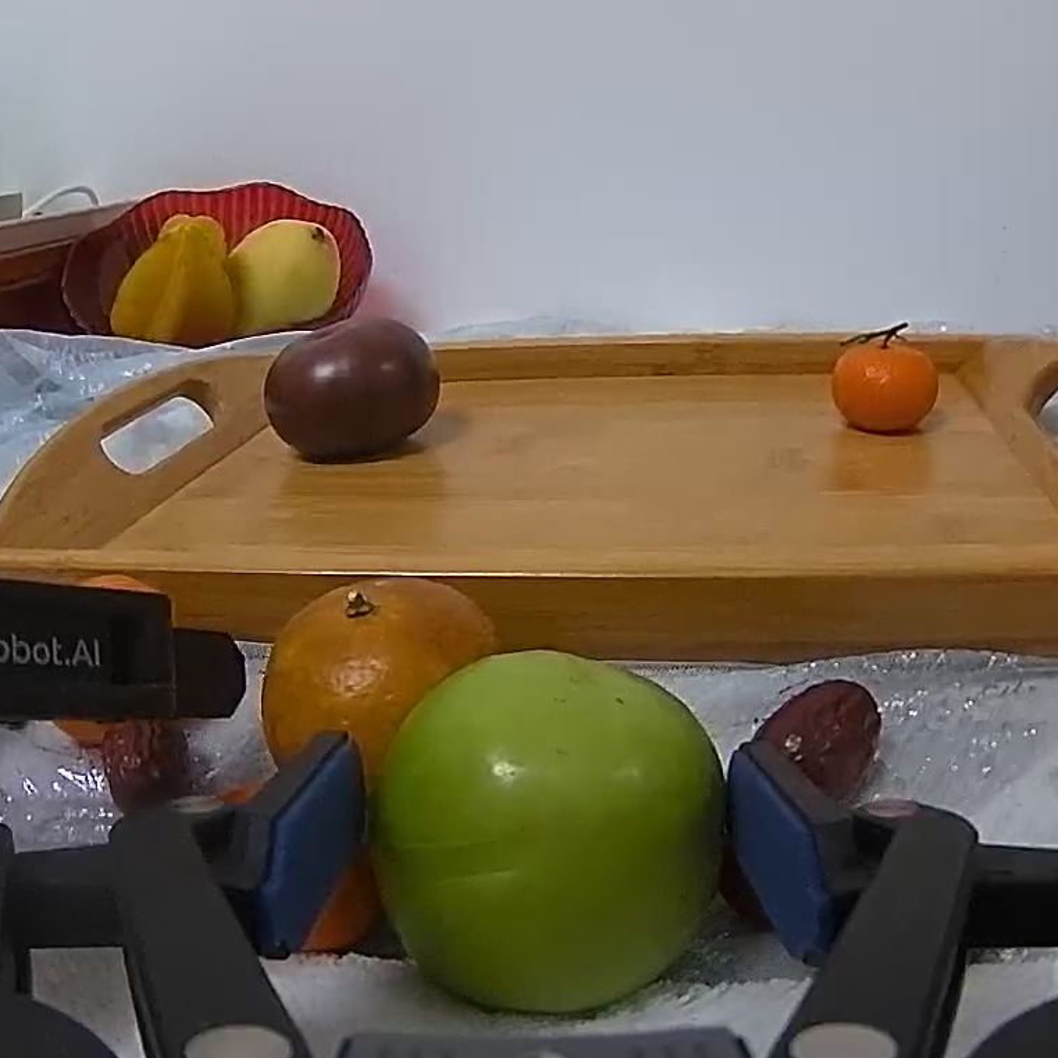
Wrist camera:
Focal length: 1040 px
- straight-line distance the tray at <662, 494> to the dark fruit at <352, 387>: 12.3 centimeters.
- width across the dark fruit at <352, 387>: 6.6 centimeters.
